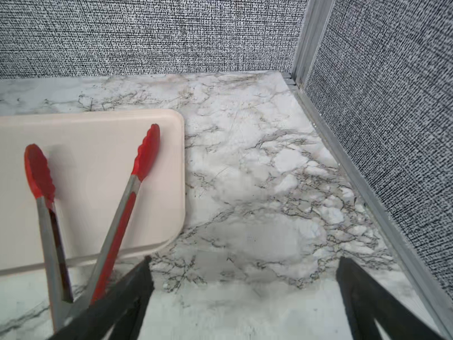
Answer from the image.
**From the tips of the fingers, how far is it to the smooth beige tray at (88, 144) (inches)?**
12.0

